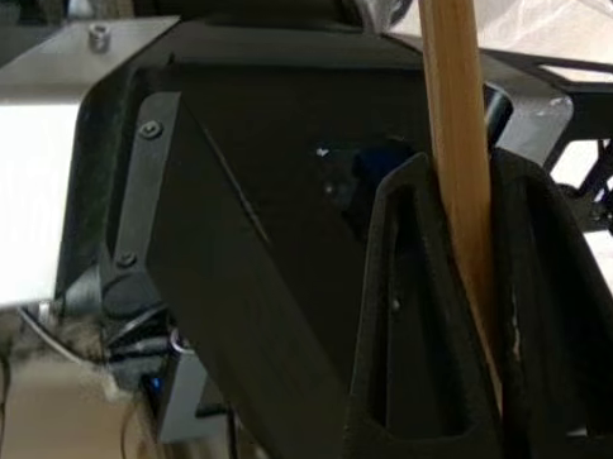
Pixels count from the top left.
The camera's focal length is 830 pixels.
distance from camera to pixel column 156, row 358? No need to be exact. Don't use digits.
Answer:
fifty-three centimetres
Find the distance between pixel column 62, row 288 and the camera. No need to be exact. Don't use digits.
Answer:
forty-six centimetres
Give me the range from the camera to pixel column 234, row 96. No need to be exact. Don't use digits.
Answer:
forty centimetres
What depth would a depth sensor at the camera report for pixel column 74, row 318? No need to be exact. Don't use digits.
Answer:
fifty centimetres
